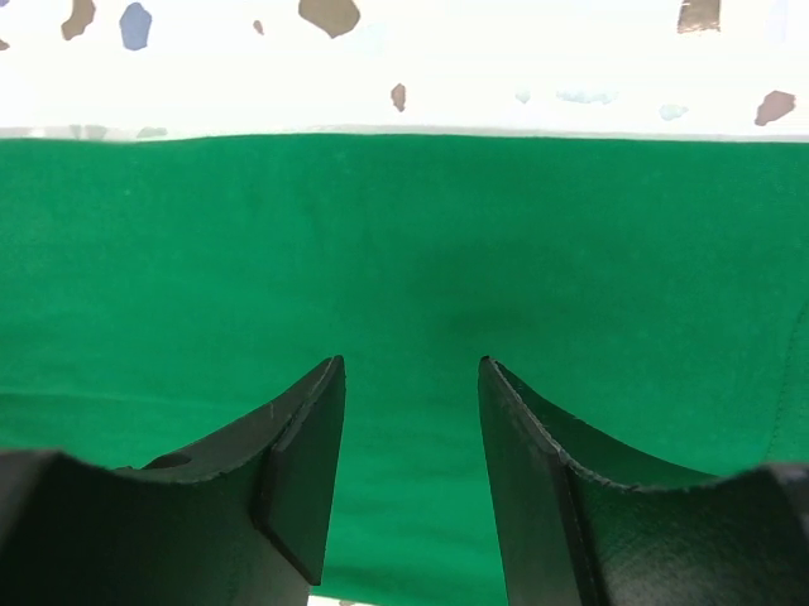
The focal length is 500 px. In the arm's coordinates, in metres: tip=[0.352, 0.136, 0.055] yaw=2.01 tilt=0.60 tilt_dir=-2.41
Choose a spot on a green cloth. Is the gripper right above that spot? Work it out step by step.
Green cloth: pixel (181, 277)
Going straight down, the gripper lands at: (432, 324)
Offset right in the image ≈ -0.104 m
Offset up in the image ≈ 0.014 m
Image right, in the arm's axes = (cos(yaw), sin(yaw)) = (cos(2.01), sin(2.01)) = (-0.425, 0.905)
Image up, in the arm's axes = (-sin(yaw), cos(yaw)) = (-0.905, -0.425)
Move = offset right × image right + offset up × image up = -0.104 × (-0.425, 0.905) + 0.014 × (-0.905, -0.425) = (0.032, -0.100) m
Target = tip + move = (0.352, 0.136) + (0.032, -0.100) = (0.384, 0.036) m
Length of the move = √(0.032² + (-0.100)²) = 0.105 m
Lined up (within 0.02 m)? 0.105 ≥ 0.02, so no
